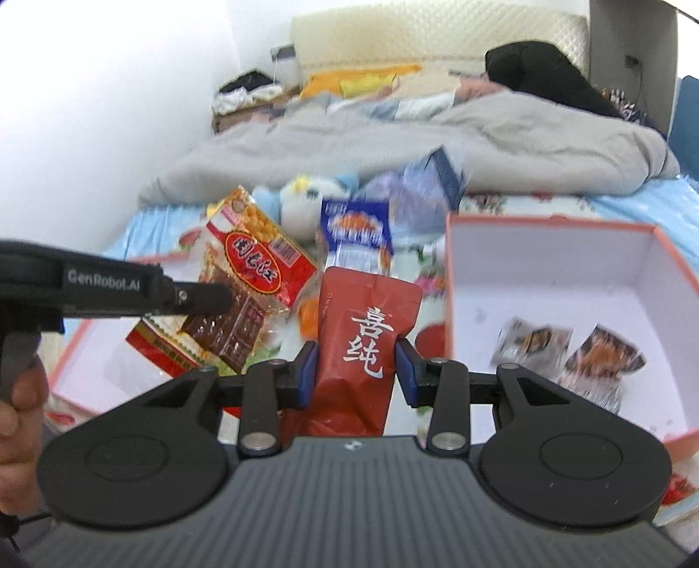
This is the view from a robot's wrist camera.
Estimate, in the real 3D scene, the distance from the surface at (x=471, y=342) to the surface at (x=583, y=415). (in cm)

approximately 34.2 cm

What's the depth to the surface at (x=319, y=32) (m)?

approximately 1.582 m

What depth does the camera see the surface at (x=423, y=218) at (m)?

approximately 0.511 m

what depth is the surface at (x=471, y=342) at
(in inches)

approximately 14.9 in

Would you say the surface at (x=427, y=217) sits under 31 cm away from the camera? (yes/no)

no

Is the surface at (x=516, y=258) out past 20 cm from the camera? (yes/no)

yes

